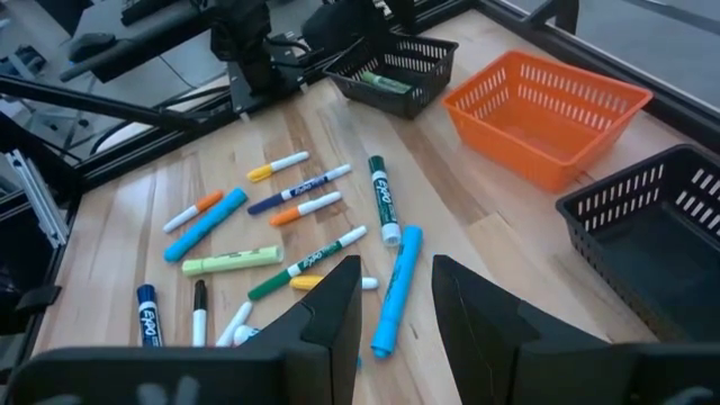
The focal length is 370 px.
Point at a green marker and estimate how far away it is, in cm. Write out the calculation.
Location: (353, 235)
Endpoints: (249, 299), (365, 227)
Size in the image = √((365 - 249)² + (299 - 227)²) = 137 px
True size ≈ 13.6 cm
Depth = focal length × true size / size in the image = 370 × 13.6 / 137 = 36.7 cm
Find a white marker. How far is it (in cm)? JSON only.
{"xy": [243, 309], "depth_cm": 35.9}
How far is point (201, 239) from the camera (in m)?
0.447
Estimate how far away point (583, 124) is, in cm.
37.1
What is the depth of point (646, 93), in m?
0.306
